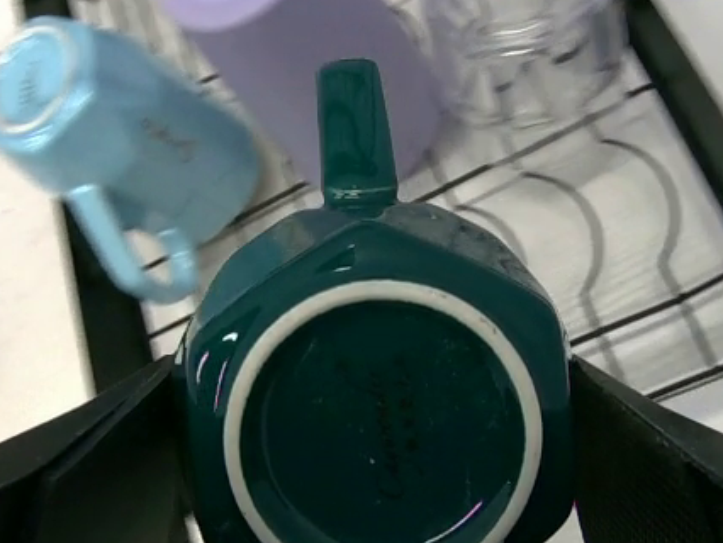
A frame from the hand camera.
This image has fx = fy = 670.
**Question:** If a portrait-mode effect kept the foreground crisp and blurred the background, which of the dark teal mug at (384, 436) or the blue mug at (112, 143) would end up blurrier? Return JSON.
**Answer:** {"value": "the blue mug"}

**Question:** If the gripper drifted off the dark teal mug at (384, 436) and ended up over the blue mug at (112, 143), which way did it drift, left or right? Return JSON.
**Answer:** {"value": "left"}

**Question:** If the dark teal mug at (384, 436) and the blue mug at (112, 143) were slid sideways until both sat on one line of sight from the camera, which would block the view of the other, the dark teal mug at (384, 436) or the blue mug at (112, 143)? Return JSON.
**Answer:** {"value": "the dark teal mug"}

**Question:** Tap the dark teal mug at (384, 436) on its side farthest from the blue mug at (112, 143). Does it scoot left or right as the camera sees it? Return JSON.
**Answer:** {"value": "left"}

